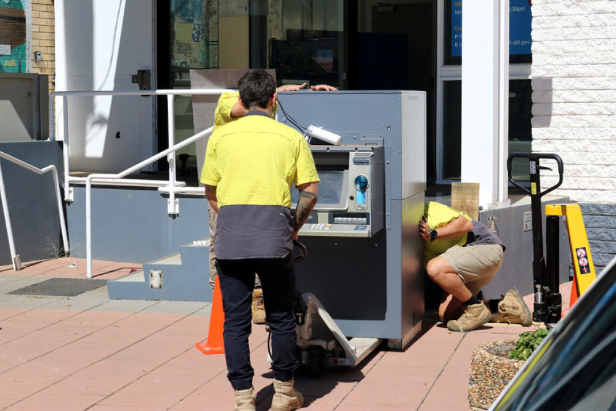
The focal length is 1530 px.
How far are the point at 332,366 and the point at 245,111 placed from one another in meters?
1.81

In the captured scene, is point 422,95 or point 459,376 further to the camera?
point 422,95

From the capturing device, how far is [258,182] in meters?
7.82

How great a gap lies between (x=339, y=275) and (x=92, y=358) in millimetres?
1759

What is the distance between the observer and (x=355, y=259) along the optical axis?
33.9ft

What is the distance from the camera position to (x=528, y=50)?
16240 millimetres

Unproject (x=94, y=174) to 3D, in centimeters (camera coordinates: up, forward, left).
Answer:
(32, 1598, 223)

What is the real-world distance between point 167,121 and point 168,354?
1009 centimetres

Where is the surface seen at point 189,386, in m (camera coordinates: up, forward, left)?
(-1.08, 9.13, 0.71)

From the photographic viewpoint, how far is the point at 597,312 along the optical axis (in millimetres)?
3215

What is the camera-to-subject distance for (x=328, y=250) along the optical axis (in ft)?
34.2

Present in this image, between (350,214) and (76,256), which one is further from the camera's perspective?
(76,256)

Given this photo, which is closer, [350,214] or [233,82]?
[350,214]

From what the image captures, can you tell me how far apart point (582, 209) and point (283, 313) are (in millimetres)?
7177

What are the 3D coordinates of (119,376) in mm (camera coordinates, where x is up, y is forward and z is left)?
(-1062, 9487, 1171)

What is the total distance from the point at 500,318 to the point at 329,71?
9.29 metres

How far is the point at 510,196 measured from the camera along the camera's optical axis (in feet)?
49.3

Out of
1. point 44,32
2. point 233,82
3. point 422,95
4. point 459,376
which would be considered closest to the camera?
point 459,376

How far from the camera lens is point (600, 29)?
14404mm

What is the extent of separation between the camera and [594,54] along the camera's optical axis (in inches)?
569

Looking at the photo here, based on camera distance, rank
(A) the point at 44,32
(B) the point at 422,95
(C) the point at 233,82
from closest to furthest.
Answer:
(B) the point at 422,95 → (C) the point at 233,82 → (A) the point at 44,32

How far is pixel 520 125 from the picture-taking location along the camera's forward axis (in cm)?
1662

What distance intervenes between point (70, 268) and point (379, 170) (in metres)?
6.74
